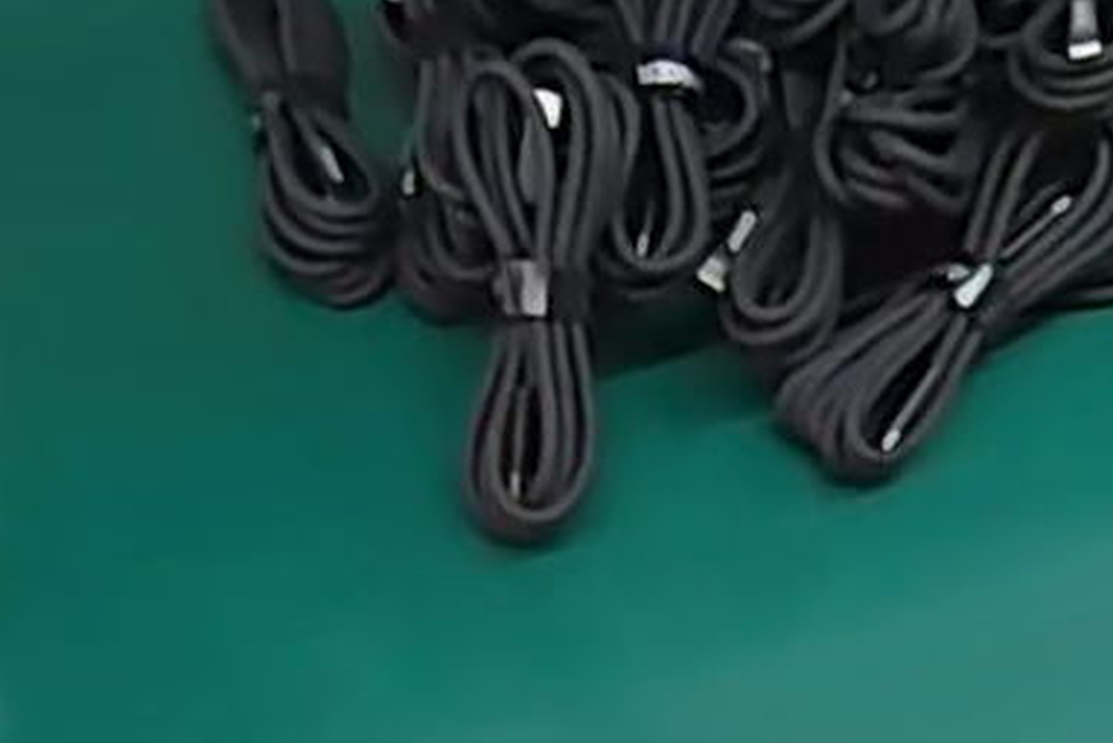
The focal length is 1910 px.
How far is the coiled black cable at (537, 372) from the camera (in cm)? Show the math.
Edge pixels: (537, 42), (534, 544)
Real span ~ 11.8 cm
Apparent span = sqrt((537 - 534)**2 + (544 - 42)**2) = 502 px
Distance from the camera = focal length * real span / apparent span = 1910 * 11.8 / 502 = 44.9 cm
